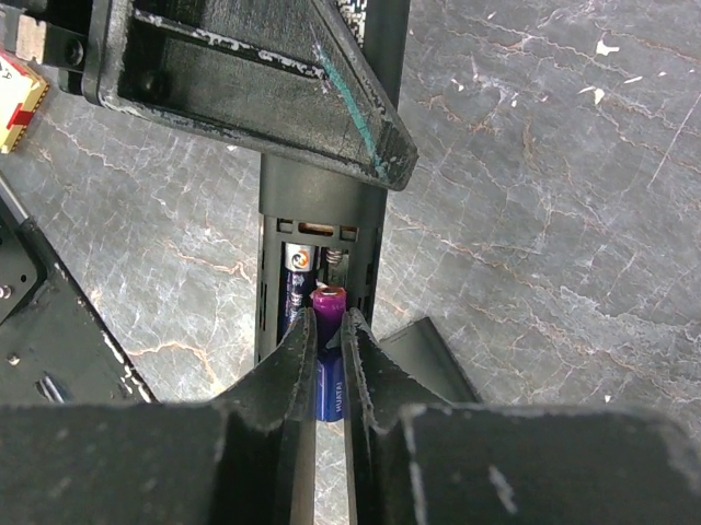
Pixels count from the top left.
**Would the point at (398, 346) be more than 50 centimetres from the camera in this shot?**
nope

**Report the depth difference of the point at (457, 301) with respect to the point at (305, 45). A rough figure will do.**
15 centimetres

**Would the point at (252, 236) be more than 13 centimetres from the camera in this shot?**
yep

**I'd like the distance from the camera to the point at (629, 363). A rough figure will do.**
25 centimetres

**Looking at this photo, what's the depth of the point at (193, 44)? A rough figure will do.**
12 centimetres

